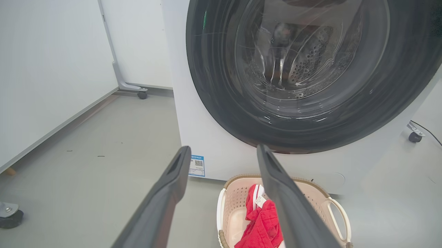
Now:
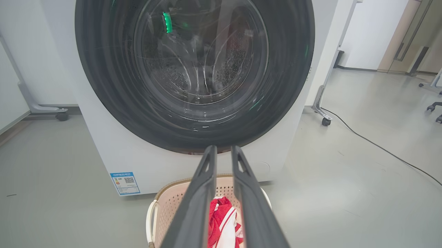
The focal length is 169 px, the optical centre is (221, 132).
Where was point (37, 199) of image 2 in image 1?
[120, 162]
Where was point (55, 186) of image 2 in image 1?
[134, 154]
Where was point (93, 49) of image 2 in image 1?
[198, 34]
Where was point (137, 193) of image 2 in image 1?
[202, 176]
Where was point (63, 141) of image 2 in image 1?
[142, 116]
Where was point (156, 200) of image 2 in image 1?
[225, 189]
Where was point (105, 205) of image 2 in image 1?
hidden
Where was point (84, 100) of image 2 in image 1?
[178, 81]
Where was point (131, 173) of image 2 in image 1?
[202, 157]
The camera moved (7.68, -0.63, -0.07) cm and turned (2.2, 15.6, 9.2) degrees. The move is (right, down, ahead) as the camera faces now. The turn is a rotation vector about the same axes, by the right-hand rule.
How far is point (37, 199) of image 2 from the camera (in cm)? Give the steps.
Match in image 1: (120, 162)
Lens distortion: too large to triangulate
Estimated depth ≈ 52.2 cm
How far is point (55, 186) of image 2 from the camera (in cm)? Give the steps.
Match in image 1: (134, 154)
Lens distortion: too large to triangulate
Estimated depth ≈ 56.8 cm
